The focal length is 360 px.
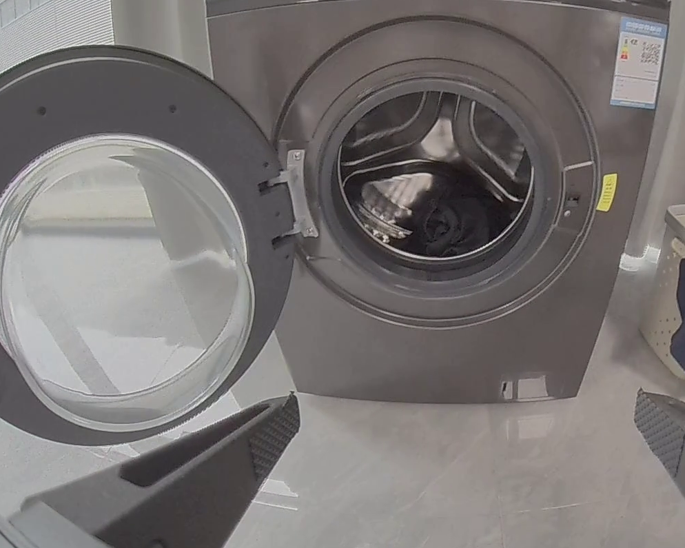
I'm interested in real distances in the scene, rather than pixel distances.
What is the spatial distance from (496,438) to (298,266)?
0.490 metres

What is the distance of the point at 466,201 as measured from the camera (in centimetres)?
64.8

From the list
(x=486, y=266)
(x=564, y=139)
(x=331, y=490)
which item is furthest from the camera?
(x=331, y=490)

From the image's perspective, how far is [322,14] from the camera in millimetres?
361

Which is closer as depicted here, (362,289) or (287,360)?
(362,289)

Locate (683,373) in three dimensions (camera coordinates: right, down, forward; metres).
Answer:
(0.739, 0.268, 0.562)

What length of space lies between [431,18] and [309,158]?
24.0 centimetres

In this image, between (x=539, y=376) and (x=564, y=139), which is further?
(x=539, y=376)

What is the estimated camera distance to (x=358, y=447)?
0.683 meters

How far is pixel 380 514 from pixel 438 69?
2.247 feet

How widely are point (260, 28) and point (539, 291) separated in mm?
539

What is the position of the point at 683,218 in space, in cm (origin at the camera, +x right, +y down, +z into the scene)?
(76.4, -10.6, 56.2)

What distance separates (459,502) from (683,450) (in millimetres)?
617

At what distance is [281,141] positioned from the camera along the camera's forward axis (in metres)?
0.478

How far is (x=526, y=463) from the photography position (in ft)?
1.865

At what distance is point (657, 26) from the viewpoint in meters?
0.240

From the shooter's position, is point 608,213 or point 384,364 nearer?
point 608,213

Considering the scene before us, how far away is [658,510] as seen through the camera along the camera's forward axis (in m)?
0.404

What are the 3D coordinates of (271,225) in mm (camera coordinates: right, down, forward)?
(-93, -62, 476)

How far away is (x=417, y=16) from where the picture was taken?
1.091 feet

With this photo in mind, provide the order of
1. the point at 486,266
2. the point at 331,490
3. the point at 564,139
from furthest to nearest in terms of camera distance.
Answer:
1. the point at 331,490
2. the point at 486,266
3. the point at 564,139

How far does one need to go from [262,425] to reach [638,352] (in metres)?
0.943

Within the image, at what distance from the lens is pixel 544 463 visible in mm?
557
